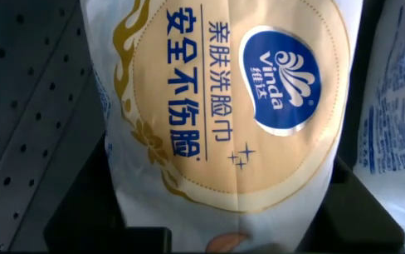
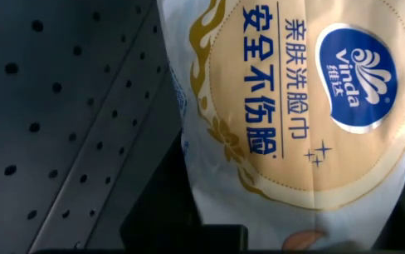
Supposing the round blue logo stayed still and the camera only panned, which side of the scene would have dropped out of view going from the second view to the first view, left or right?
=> left
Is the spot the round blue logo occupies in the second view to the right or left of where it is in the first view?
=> right
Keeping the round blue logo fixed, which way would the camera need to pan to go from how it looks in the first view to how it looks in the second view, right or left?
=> left
